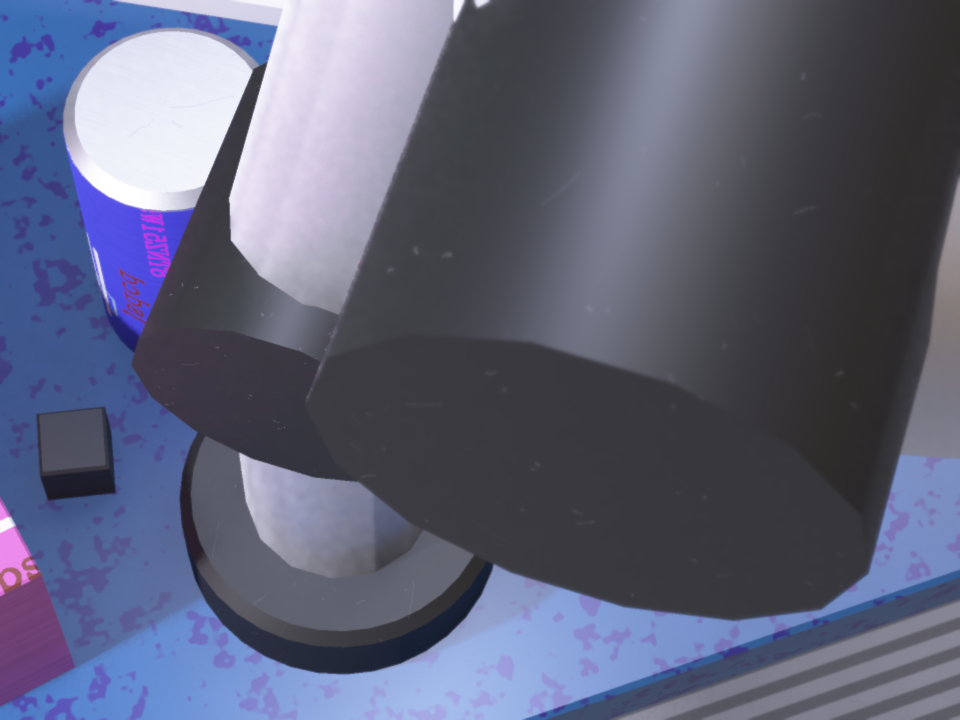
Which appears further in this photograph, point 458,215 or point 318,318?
point 318,318

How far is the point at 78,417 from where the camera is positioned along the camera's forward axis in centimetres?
81.5

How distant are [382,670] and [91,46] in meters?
0.266

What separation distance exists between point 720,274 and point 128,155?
1.522 ft

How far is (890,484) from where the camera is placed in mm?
333

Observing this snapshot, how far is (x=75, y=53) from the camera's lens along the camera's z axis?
904 mm

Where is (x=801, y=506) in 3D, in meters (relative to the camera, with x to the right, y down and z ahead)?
(0.042, 0.019, 0.317)

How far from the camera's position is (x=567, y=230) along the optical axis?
0.307 meters

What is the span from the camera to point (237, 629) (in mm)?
794

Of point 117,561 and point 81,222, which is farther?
point 81,222

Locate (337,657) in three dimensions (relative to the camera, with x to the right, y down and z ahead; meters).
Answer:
(-0.046, 0.095, 0.784)

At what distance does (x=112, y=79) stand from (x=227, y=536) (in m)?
0.150

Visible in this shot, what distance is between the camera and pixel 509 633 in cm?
81.1

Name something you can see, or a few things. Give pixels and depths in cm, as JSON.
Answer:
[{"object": "cube", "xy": [75, 453], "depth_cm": 81.0}]

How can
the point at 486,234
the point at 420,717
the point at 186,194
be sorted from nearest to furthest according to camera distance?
1. the point at 486,234
2. the point at 186,194
3. the point at 420,717

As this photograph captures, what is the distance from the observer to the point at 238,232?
2.013 feet

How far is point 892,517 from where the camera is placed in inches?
32.81

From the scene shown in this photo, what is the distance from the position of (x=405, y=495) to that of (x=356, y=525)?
389 mm
